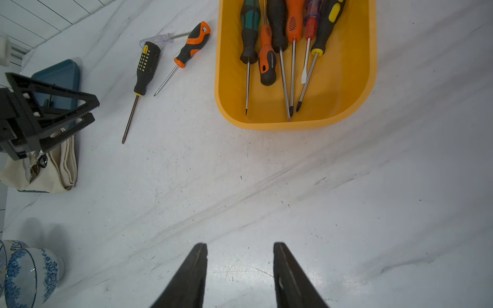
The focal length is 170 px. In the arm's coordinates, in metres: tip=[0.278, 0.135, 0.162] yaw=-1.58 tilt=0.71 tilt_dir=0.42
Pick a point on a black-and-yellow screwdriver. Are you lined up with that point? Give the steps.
Black-and-yellow screwdriver: pixel (151, 51)
Spot straight below the gripper: (278, 213)
Offset right in the picture ≈ -0.219 m
Offset up in the picture ≈ 0.262 m
Picture right, in the arm's axes = (cos(yaw), sin(yaw)) = (cos(-1.58), sin(-1.58)) = (-0.009, -1.000)
Picture up, in the arm's axes = (-sin(yaw), cos(yaw)) = (1.000, -0.009)
Move = offset right × picture right + offset up × picture up = -0.219 × (-0.009, -1.000) + 0.262 × (1.000, -0.009) = (0.264, 0.217) m
Goal = tip + move = (0.278, 0.135) + (0.264, 0.217) = (0.542, 0.352) m
Length of the move = √(0.264² + 0.217²) = 0.342 m
Lined up (within 0.02 m)? 0.342 ≥ 0.02, so no
